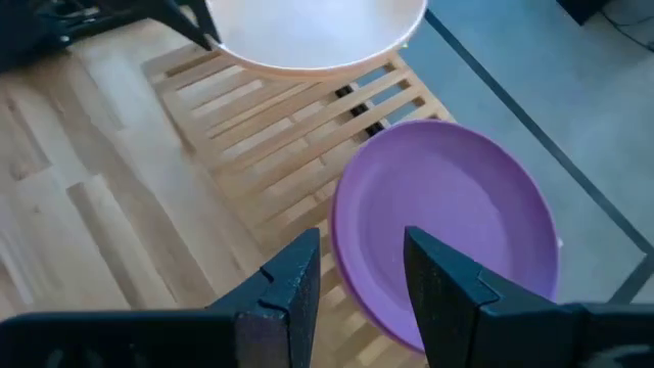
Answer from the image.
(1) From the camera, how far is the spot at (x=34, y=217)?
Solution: 41.2 centimeters
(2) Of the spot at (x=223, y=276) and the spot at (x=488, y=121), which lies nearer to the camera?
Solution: the spot at (x=223, y=276)
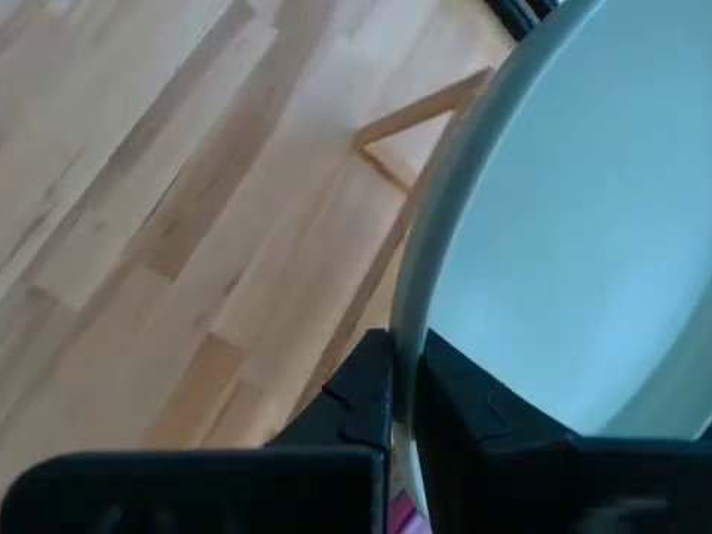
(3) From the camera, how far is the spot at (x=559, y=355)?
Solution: 15.5 centimeters
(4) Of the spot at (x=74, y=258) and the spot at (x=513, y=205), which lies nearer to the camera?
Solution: the spot at (x=513, y=205)
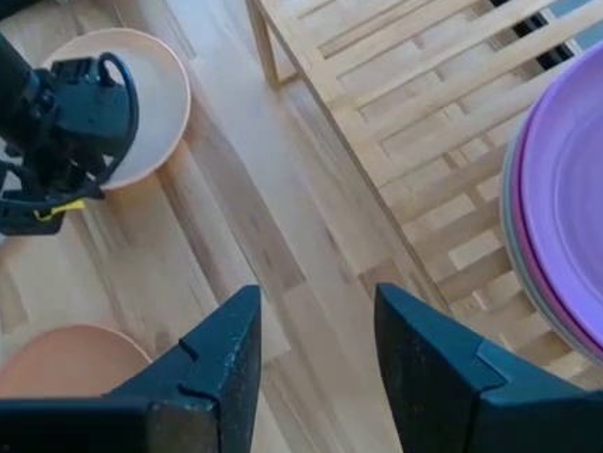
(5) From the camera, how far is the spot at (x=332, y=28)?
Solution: 31.5 centimeters
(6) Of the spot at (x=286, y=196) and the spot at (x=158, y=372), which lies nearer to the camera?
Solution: the spot at (x=158, y=372)
